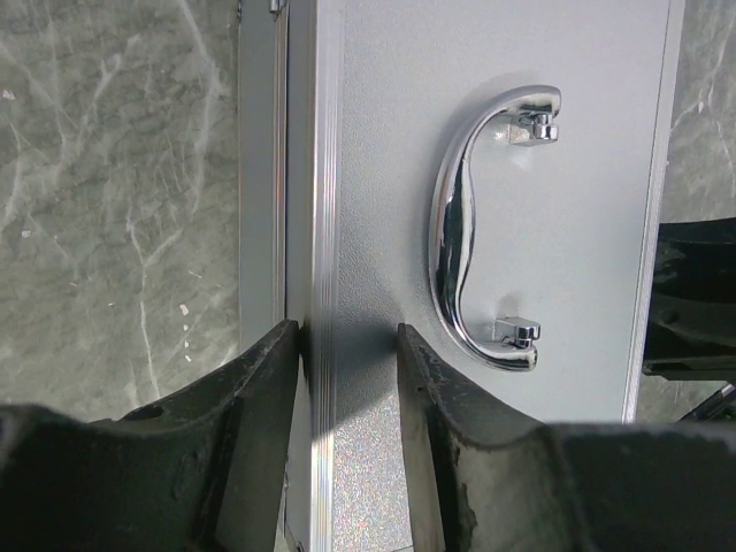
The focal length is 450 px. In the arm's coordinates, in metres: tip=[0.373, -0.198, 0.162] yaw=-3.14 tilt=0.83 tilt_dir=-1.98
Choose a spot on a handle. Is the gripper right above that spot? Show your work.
Handle: pixel (461, 230)
Spot straight below the gripper: (370, 335)
Gap right in the picture: about 0.027 m
Gap up in the picture: about 0.034 m
Picture right, in the arm's axes = (cos(yaw), sin(yaw)) = (cos(-3.14), sin(-3.14)) = (-1.000, -0.002)
Picture up, in the arm's axes = (-sin(yaw), cos(yaw)) = (0.002, -1.000)
Move = gap right * picture right + gap up * picture up = 0.027 * (-1.000, -0.002) + 0.034 * (0.002, -1.000) = (-0.027, -0.034) m
New position = tip + move = (0.373, -0.198) + (-0.027, -0.034) = (0.346, -0.232) m
Distance to move = sqrt((-0.027)^2 + (-0.034)^2) = 0.043 m
Lined up (within 0.02 m)? 0.043 >= 0.02, so no
